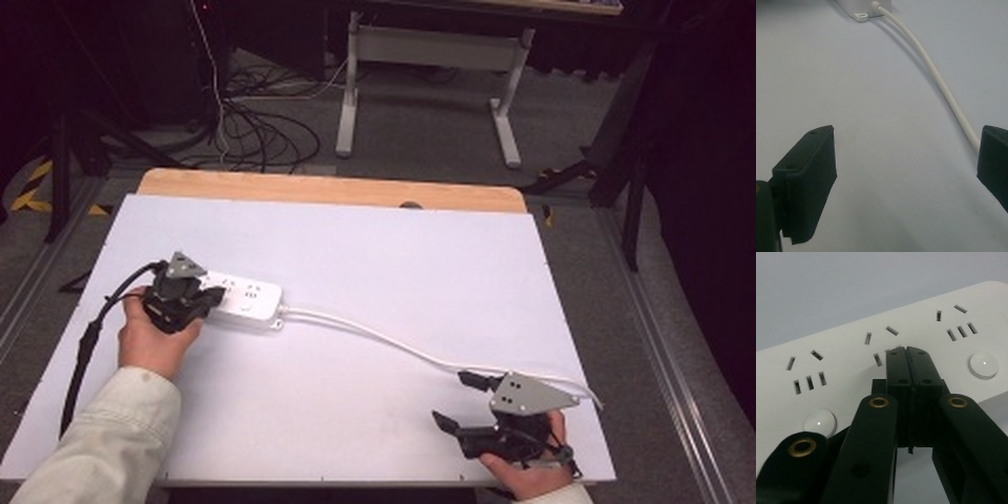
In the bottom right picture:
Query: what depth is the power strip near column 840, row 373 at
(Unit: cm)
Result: Maybe 11.5 centimetres.
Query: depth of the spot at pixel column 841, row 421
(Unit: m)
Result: The camera is 0.105 metres from the spot at pixel column 841, row 421.
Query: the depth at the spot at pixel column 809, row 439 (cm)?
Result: I'd say 6.5 centimetres.
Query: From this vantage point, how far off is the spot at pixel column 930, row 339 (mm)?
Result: Roughly 121 millimetres.
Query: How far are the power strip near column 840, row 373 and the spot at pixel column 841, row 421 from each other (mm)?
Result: 25 millimetres
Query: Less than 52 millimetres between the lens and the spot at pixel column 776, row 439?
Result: nope
